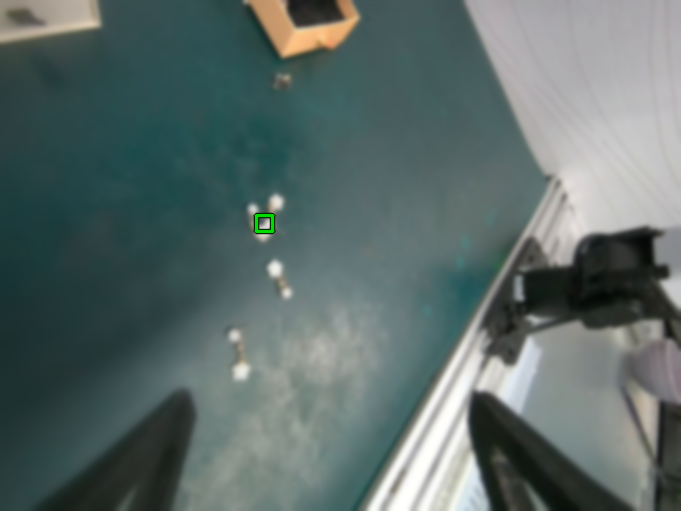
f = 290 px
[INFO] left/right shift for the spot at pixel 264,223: 5.4 centimeters to the left
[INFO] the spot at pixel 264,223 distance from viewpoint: 22.1 centimeters
